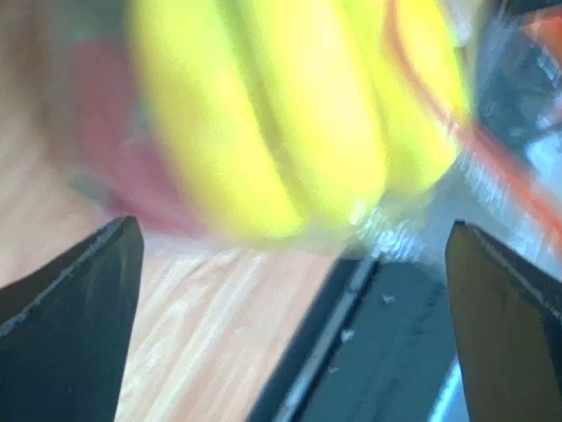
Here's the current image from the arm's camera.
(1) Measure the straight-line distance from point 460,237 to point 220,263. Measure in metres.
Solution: I'd say 0.280 metres.
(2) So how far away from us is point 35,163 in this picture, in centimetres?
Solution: Close to 34.1 centimetres.
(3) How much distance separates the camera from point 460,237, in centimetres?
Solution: It's about 14.4 centimetres away.
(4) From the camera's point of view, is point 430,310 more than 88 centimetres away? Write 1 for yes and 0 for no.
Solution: 0
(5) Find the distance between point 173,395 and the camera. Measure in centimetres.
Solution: It's 40.1 centimetres away.
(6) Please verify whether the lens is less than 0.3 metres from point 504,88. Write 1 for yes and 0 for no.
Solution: 1
